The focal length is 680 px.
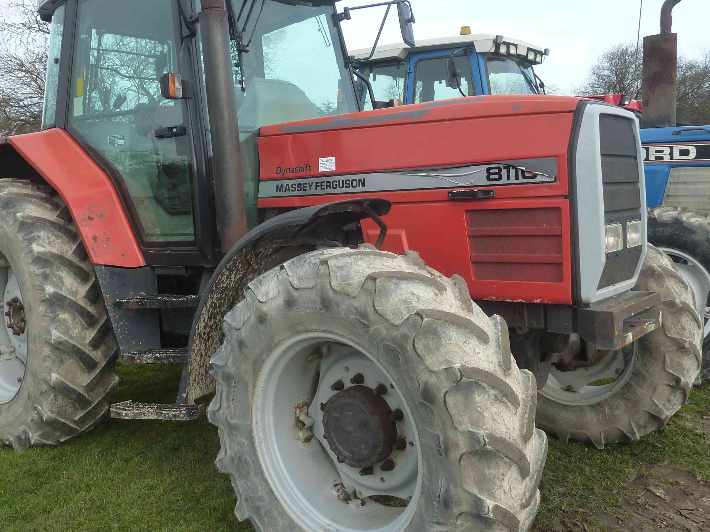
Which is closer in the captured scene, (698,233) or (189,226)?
(189,226)

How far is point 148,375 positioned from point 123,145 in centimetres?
211

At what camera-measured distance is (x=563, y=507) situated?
3.06 meters

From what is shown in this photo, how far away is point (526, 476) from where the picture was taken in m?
2.07

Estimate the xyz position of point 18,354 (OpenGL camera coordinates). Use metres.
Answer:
(-2.04, -0.54, -4.08)

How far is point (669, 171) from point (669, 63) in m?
1.15

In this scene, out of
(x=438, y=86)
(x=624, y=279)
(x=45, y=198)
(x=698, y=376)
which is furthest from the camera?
(x=438, y=86)

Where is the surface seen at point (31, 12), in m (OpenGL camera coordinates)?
(-6.50, 5.09, -13.29)

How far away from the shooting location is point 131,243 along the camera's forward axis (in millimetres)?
3465

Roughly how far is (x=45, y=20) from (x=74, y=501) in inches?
120

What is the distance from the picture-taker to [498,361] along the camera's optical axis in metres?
2.12

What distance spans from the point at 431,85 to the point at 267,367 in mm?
5921

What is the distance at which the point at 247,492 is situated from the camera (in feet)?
8.53

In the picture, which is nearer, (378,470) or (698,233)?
(378,470)

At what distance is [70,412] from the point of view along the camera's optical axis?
11.3 ft

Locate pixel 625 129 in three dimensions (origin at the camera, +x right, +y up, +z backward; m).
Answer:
(1.15, 0.58, -2.91)

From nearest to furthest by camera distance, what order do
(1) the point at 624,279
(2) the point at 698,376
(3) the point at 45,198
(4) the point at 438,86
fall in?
(1) the point at 624,279, (3) the point at 45,198, (2) the point at 698,376, (4) the point at 438,86

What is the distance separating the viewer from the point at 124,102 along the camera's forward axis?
355 centimetres

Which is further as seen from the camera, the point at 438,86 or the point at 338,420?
the point at 438,86

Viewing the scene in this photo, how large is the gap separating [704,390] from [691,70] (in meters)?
37.0

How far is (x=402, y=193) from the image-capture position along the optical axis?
2898 millimetres

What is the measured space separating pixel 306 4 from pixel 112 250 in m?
1.67

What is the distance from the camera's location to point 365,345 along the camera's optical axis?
2291 millimetres
